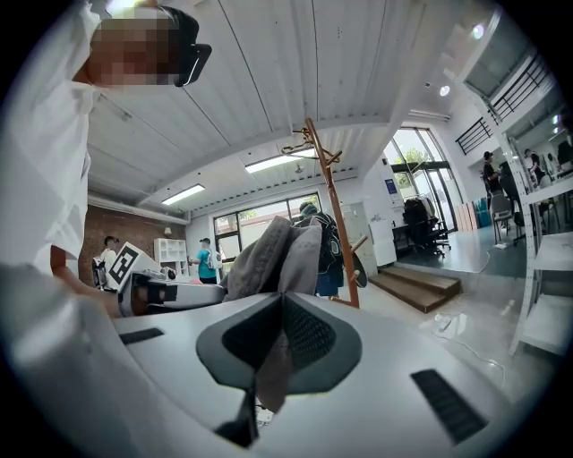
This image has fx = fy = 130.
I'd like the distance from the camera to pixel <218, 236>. 14.3 ft
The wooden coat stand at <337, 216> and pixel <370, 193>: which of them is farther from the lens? Pixel <370, 193>
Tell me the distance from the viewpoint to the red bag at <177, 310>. Not visible
